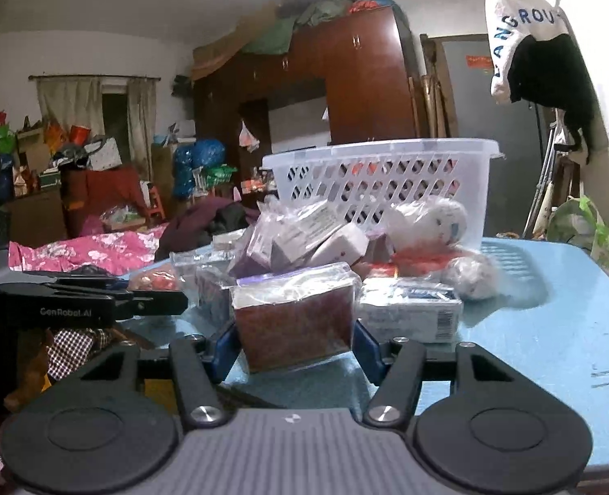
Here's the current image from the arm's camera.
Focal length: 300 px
proximity winner the point at <532, 180> vs the point at <320, 329> = The point at <320, 329>
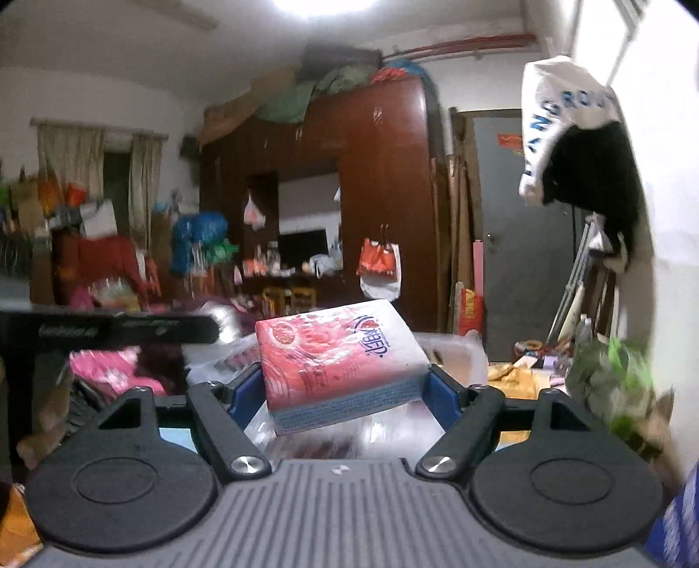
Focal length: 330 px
proximity winner the point at <503, 276> vs the point at <548, 145> = The point at <548, 145>
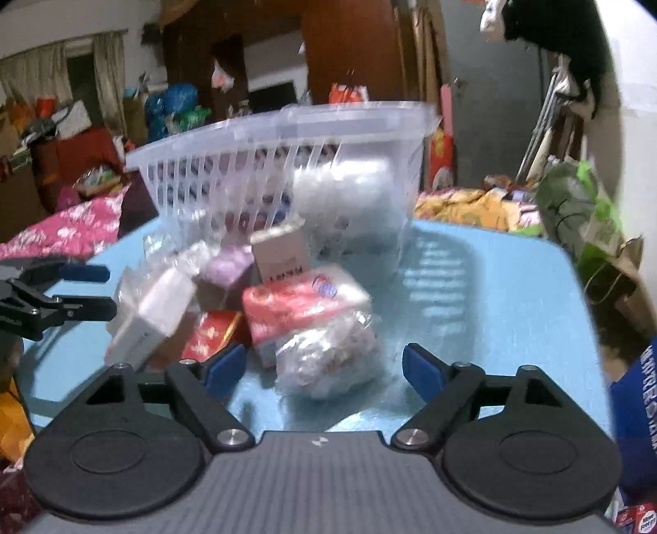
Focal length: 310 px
proximity winner the point at <233, 400> vs the point at <553, 101> = The point at <233, 400>
